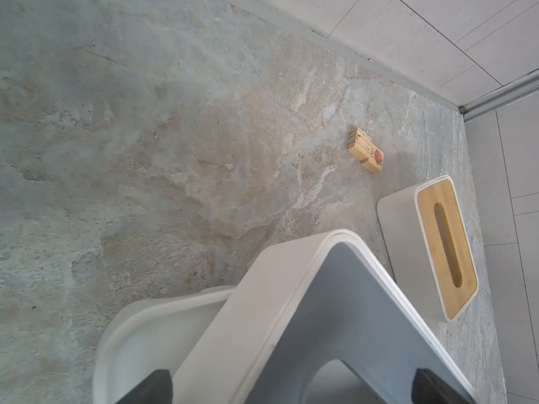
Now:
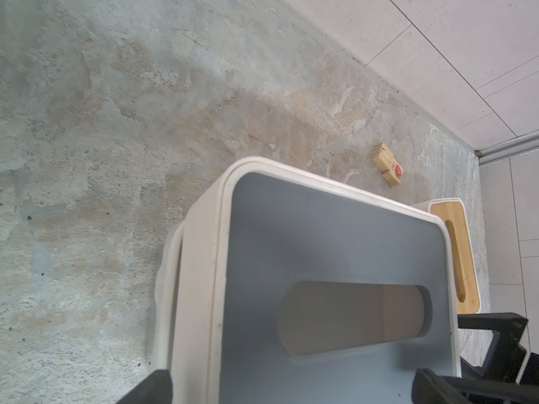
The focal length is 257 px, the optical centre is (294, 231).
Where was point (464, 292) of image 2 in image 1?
[460, 275]
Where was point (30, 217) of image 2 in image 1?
out of view
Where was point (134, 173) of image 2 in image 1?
[58, 248]
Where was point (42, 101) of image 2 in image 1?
out of view
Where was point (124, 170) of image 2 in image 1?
[45, 247]
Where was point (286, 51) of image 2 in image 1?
[228, 43]
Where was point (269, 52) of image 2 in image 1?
[207, 49]
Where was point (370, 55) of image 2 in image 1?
[331, 24]
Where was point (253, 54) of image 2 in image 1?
[188, 57]
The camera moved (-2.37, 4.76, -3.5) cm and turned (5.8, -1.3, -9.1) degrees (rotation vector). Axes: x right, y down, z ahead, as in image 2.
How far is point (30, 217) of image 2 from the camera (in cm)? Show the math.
In image 1: out of view, so can't triangulate
Depth by eye ≈ 17.1 cm
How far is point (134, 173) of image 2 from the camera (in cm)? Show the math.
In image 1: (58, 248)
Lens distortion: small
Without the rotation = (58, 248) rotated by (-5.8, 1.3, 9.1) degrees = (66, 237)
Parallax in x = 66 - 134 = -68 px
Pixels from centre = 66 - 294 = -228 px
Depth = (focal length * move right - pixels from centre * move ahead) / parallax = (257 * (-2.37) - (-228) * (-3.5)) / (-68) = (-609.09 - 798) / (-68) = -1407.09 / (-68) = 20.7 cm
